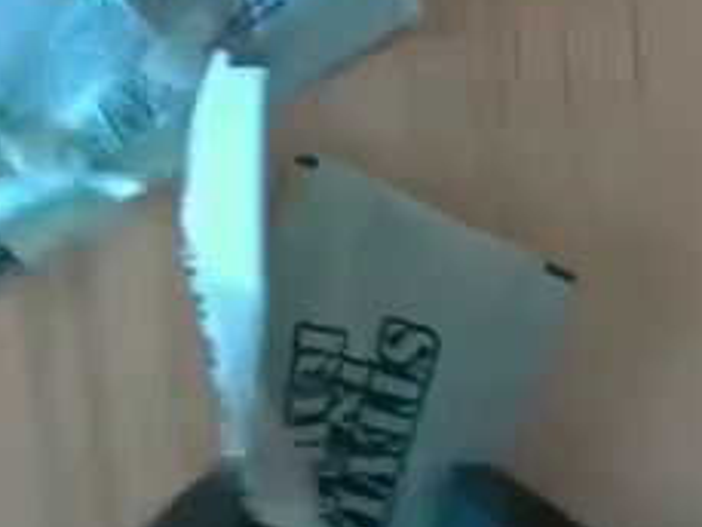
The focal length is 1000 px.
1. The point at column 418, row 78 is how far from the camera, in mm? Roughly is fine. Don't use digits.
One hundred eight millimetres.
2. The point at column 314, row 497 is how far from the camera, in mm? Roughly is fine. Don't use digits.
Ninety-three millimetres.
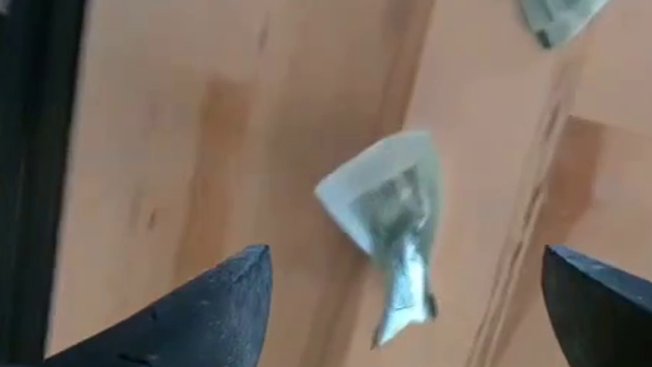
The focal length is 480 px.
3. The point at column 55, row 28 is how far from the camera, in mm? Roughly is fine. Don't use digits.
One hundred forty millimetres.
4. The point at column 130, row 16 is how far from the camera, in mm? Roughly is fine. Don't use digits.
One hundred thirty-six millimetres.
